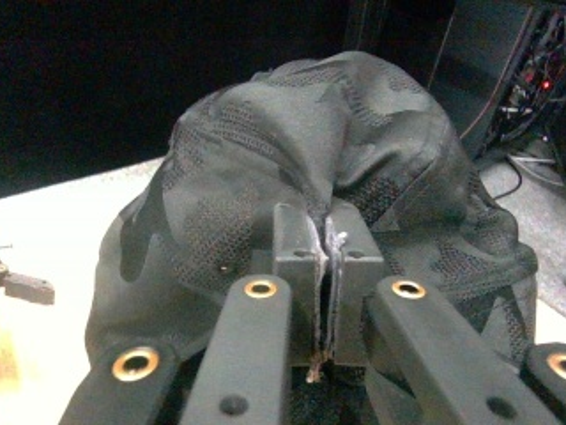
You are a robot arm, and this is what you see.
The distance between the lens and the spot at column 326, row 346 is 0.089 metres.
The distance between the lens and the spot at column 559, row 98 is 1.712 metres.
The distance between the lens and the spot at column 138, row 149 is 1.093 metres.
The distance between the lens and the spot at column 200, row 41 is 1.002 metres.
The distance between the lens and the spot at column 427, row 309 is 0.067 metres.
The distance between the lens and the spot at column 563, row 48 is 1.601 metres.
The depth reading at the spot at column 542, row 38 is 1.594 metres.
